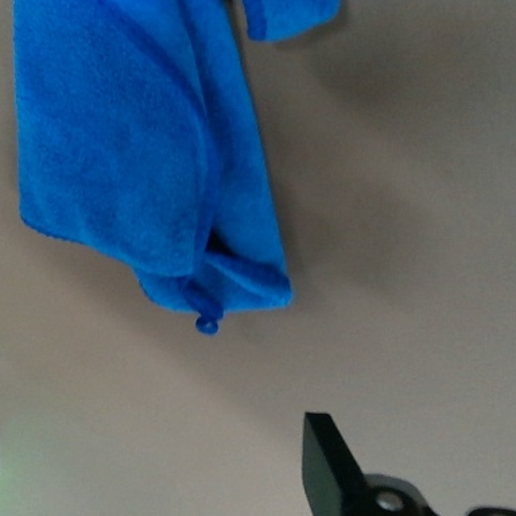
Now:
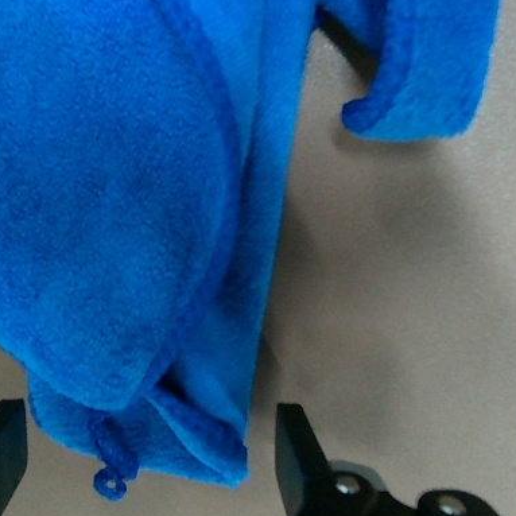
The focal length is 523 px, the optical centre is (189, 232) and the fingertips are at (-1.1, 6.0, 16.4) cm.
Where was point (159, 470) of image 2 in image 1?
[237, 309]
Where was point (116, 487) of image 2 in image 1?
[212, 326]
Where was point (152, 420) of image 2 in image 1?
[220, 276]
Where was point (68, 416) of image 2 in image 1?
[167, 289]
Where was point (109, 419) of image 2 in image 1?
[193, 283]
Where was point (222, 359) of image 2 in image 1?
[247, 220]
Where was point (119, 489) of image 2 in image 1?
[214, 327]
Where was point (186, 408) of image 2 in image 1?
[233, 260]
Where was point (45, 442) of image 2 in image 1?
[160, 311]
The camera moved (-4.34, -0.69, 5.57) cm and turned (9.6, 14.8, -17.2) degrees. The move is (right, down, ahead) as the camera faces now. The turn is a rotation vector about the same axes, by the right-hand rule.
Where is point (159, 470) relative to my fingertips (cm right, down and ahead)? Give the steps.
Same point in image 1: (237, 309)
Lens distortion: small
Corrected for the turn = (237, 309) rotated by (-9.6, -14.8, 17.2) degrees = (62, 393)
Disparity in x = 62 - 159 = -97 px
Pixels from centre = 62 - 189 = -127 px
Depth = (focal length × move right - pixels from centre × move ahead) / disparity = (523 × (-4.34) - (-127) × 5.57) / (-97) = (-2269.82 - (-707.39)) / (-97) = -1562.43 / (-97) = 16.1 cm
Right of the camera = (x - centre x) × depth / focal length = (159 - 189) × 16.1 / 523 = -0.9 cm
Down from the camera = (y - centre y) × depth / focal length = (470 - 232) × 16.1 / 523 = 7.3 cm
From the fingertips = (right, down, depth) - fingertips = (-0.9, 7.3, 16.1) - (-1.1, 6.0, 16.4) = (0.2, 1.3, -0.3) cm
Between the fingers? maybe
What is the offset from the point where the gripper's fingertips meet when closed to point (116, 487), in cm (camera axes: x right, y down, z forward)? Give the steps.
Same point in image 1: (212, 326)
Lens distortion: small
Corrected for the turn = (212, 326) rotated by (-9.6, -14.8, 17.2) degrees = (29, 405)
Disparity in x = 29 - 116 = -87 px
Pixels from centre = 29 - 189 = -160 px
Depth = (focal length × move right - pixels from centre × move ahead) / disparity = (523 × (-4.34) - (-160) × 5.57) / (-87) = (-2269.82 - (-891.2)) / (-87) = -1378.62 / (-87) = 15.8 cm
Right of the camera = (x - centre x) × depth / focal length = (116 - 189) × 15.8 / 523 = -2.2 cm
Down from the camera = (y - centre y) × depth / focal length = (487 - 232) × 15.8 / 523 = 7.7 cm
From the fingertips = (right, down, depth) - fingertips = (-2.2, 7.7, 15.8) - (-1.1, 6.0, 16.4) = (-1.1, 1.7, -0.6) cm
Between the fingers? maybe
